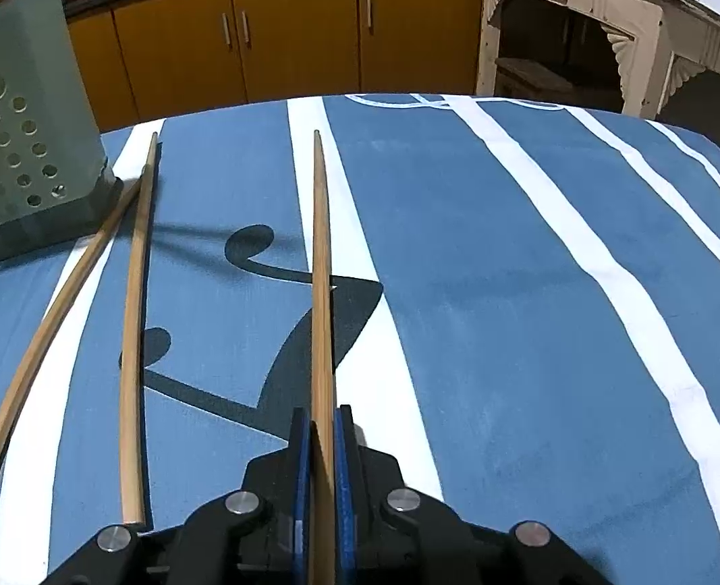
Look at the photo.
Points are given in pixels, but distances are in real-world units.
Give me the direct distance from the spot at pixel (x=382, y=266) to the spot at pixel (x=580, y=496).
About 12.0cm apart.
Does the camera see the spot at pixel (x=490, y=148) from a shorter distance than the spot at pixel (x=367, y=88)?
Yep
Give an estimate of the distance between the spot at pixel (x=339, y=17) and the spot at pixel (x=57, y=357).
roughly 128.3cm
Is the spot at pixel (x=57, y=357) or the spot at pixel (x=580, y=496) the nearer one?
The spot at pixel (x=580, y=496) is nearer the lens.
